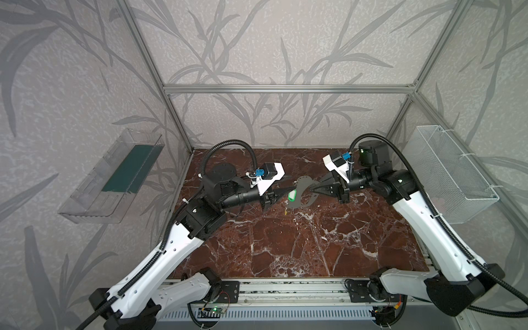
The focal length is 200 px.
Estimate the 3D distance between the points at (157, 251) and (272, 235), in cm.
56.0
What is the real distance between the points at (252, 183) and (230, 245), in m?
0.526
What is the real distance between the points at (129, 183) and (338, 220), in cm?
82.8
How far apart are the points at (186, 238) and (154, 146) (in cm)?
45.8
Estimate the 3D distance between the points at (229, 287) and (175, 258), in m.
0.446
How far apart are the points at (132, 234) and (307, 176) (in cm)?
73.7
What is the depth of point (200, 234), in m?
0.437
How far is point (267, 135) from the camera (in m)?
1.211
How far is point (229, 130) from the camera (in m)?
1.181
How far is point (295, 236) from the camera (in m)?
0.897
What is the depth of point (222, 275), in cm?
79.7
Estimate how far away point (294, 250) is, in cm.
85.1
